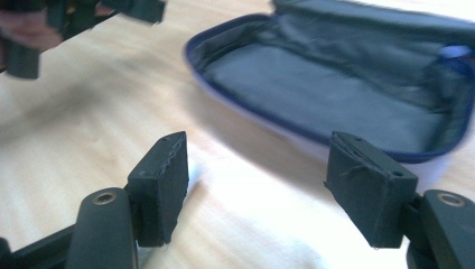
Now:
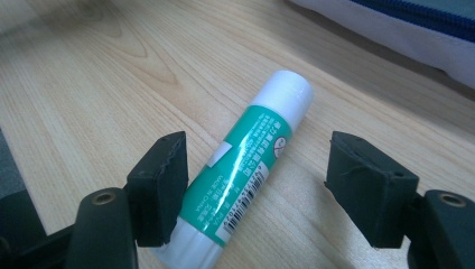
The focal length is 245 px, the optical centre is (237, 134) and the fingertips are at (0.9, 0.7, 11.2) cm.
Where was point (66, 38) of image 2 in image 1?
[41, 129]
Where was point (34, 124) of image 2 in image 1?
[4, 205]
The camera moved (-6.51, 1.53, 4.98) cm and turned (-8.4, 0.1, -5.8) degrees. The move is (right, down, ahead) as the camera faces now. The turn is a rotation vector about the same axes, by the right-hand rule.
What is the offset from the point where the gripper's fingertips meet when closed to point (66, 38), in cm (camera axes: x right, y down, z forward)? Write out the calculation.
In image 1: (41, 129)
Lens distortion: small
Corrected for the turn = (41, 129) rotated by (8.4, -0.1, 5.8) degrees = (40, 72)
Shift in y = 72 - 38 = 34 px
Pixels from centre = 72 - 134 = -62 px
Depth = (focal length * move down - pixels from centre * move ahead) / shift = (245 * 1.53 - (-62) * 4.98) / 34 = (374.85 - (-308.76)) / 34 = 683.61 / 34 = 20.1 cm
Right of the camera ≈ -14.2 cm
Down from the camera ≈ -8.0 cm
Offset = (right, down, depth) - fingertips = (-14.2, -8.0, 20.1) - (0.9, 0.7, 11.2) = (-15.1, -8.7, 8.9) cm
Between the fingers? no
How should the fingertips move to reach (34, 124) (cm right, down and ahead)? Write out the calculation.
In image 1: (4, 205)
Lens distortion: small
Corrected for the turn = (4, 205) rotated by (8.4, -0.1, 5.8) degrees = (5, 144)
Shift in x = 5 - 34 = -29 px
Pixels from centre = 5 - 237 = -232 px
Depth = (focal length * move right - pixels from centre * move ahead) / shift = (245 * (-6.51) - (-232) * 4.98) / (-29) = (-1594.95 - (-1155.36)) / (-29) = -439.59 / (-29) = 15.2 cm
Right of the camera = (x - centre x) * depth / focal length = (34 - 237) * 15.2 / 245 = -12.6 cm
Down from the camera = (y - centre y) * depth / focal length = (124 - 134) * 15.2 / 245 = -0.6 cm
Offset = (right, down, depth) - fingertips = (-12.6, -0.6, 15.2) - (0.9, 0.7, 11.2) = (-13.5, -1.3, 4.0) cm
Between the fingers? no
